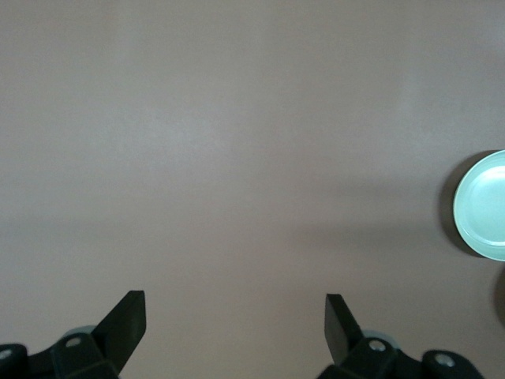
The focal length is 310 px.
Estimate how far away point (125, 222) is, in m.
0.59
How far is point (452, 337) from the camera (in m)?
0.58
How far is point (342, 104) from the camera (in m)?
0.55
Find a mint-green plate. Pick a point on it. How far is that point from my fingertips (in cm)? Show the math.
Where the fingertips would meet: pixel (235, 308), depth ≈ 16.4 cm
Mint-green plate: pixel (479, 197), depth ≈ 54.4 cm
Forward = object depth - fingertip depth = 54.4 - 16.4 = 38.0 cm
Right of the fingertips ≈ 41.3 cm
Down from the fingertips ≈ -5.3 cm
Total distance = sqrt(forward^2 + right^2 + down^2) = sqrt(38.0^2 + 41.3^2 + (-5.3)^2) = 56.4 cm
